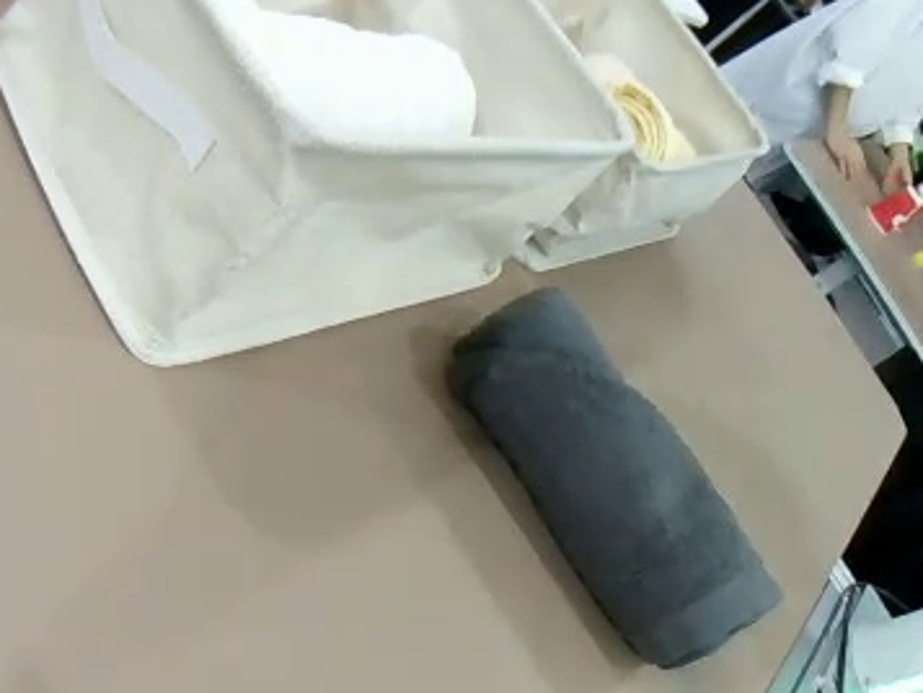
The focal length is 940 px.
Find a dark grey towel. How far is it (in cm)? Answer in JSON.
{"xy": [629, 502], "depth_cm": 46.7}
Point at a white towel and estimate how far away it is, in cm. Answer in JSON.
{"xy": [352, 89], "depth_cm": 43.9}
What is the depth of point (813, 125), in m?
2.015
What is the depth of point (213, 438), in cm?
37.7
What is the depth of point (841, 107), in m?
1.925
